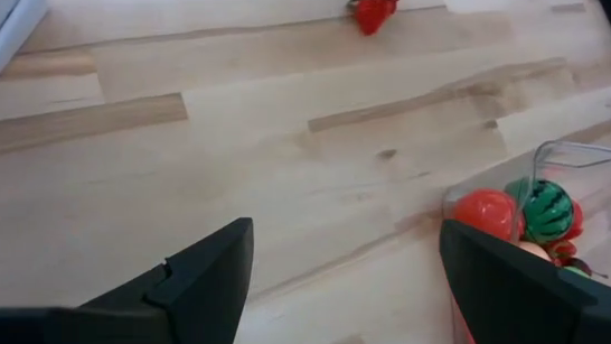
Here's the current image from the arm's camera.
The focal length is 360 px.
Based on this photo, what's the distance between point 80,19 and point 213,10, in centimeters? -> 9.9
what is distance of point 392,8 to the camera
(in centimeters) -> 34.7
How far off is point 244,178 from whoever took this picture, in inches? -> 11.2
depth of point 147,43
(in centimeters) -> 28.1
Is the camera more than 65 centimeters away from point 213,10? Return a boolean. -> false
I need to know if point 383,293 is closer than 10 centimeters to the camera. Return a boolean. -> false
